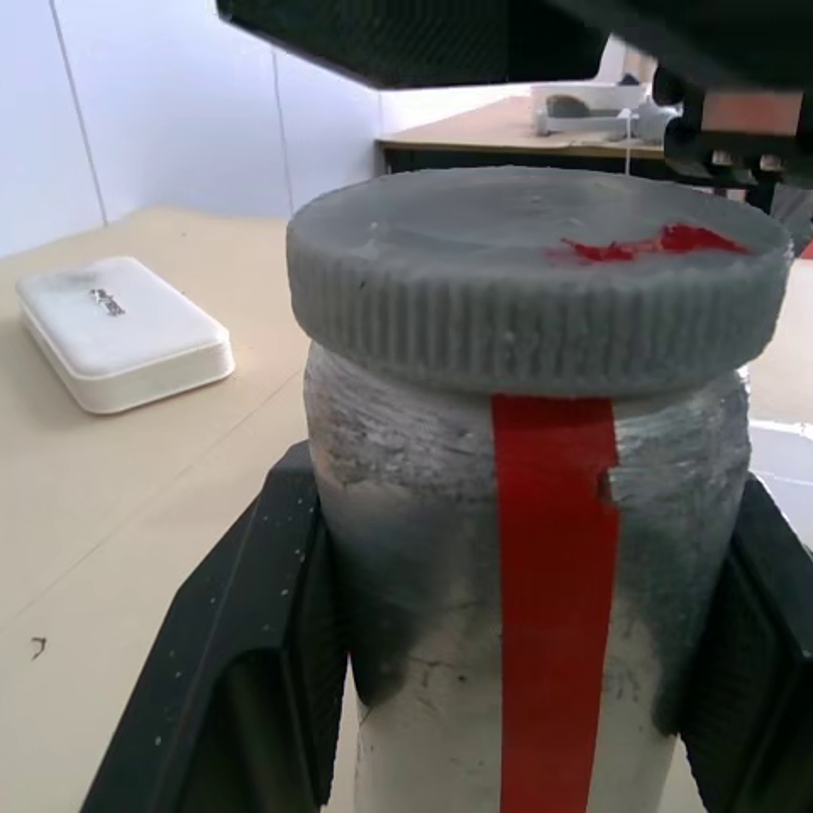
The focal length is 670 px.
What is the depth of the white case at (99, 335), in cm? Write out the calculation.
Physical span ≈ 8.9 cm
Opposite edges: (45, 353), (195, 305)
Apparent span = √((195 − 45)² + (353 − 305)²) = 157 px
Depth = focal length × physical span / apparent span = 670 × 8.9 / 157 = 38.0 cm
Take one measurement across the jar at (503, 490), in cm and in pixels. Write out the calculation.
Physical span ≈ 4.1 cm
Opposite edges: (319, 490), (741, 490)
Apparent span = 741 − 319 = 422 px
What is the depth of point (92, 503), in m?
0.295
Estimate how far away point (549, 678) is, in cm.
6.3
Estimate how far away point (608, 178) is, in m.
0.082
